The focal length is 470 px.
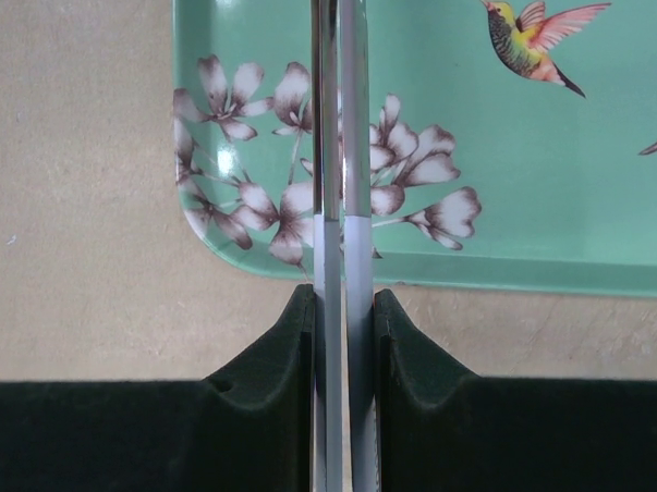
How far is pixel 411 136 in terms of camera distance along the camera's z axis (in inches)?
8.29

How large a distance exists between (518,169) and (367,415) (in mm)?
146

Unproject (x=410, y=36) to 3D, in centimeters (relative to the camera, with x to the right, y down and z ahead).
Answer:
(3.5, -9.1, 20.2)

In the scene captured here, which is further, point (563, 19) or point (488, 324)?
point (488, 324)

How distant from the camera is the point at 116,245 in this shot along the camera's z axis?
231 mm

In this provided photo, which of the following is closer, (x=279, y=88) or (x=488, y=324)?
(x=279, y=88)

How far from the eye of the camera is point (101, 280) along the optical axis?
0.772 ft

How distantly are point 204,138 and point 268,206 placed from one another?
0.041 meters

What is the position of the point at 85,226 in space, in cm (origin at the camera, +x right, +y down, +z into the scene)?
(-11.6, -0.9, 23.0)

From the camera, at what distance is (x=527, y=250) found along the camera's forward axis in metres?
0.219

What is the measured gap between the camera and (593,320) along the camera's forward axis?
229 mm

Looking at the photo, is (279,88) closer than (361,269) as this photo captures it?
No

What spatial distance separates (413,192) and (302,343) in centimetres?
13.4

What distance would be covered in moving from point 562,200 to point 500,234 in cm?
3.2

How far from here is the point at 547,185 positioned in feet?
0.697

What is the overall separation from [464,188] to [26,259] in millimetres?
213

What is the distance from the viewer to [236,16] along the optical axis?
0.203 m

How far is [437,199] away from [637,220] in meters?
0.096

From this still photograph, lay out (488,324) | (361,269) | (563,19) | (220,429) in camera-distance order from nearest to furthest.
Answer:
1. (220,429)
2. (361,269)
3. (563,19)
4. (488,324)

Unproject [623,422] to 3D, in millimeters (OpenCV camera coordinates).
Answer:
(21, 12, 31)

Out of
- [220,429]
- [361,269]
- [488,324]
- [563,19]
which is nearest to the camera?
[220,429]

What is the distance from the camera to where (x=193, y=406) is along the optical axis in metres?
0.035

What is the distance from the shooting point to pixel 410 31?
0.660ft
